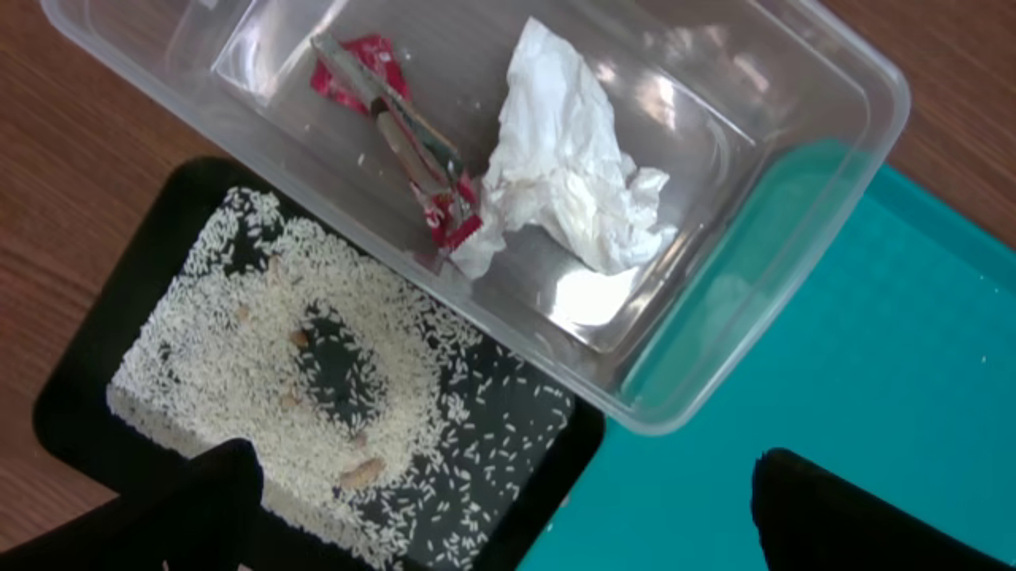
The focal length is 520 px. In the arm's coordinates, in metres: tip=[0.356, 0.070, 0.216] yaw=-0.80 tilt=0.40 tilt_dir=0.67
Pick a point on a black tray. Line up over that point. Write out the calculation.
Black tray: at (86, 436)
Going straight down, the gripper lands at: (493, 322)
Error right in the picture: about -0.234 m
Error up in the picture: about -0.064 m
Picture right, in the arm's axes = (cos(yaw), sin(yaw)) = (cos(-0.80), sin(-0.80)) = (0.697, -0.717)
Picture up, in the arm's axes = (-sin(yaw), cos(yaw)) = (0.717, 0.697)
Move = error right * picture right + error up * picture up = -0.234 * (0.697, -0.717) + (-0.064) * (0.717, 0.697) = (-0.209, 0.123) m
Goal = tip + move = (0.356, 0.070) + (-0.209, 0.123) = (0.147, 0.193) m
Distance to move = sqrt((-0.209)^2 + 0.123^2) = 0.243 m
Lined up already (within 0.02 m)? 0.243 >= 0.02, so no
